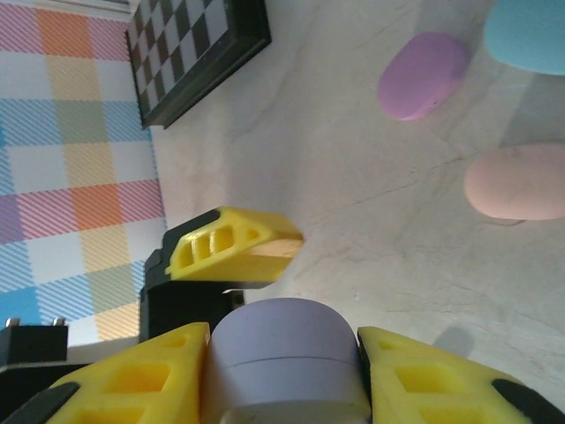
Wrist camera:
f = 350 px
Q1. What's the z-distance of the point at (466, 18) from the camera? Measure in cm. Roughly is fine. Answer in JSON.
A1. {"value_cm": 22}

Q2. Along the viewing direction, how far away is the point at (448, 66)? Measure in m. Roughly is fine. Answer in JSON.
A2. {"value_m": 0.21}

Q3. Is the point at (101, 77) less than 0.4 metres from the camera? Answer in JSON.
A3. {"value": false}

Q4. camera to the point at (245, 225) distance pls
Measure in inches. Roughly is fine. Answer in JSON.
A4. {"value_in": 5}

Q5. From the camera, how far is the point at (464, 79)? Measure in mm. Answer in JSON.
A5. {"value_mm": 223}

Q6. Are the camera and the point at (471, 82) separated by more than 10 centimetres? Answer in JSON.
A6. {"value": true}

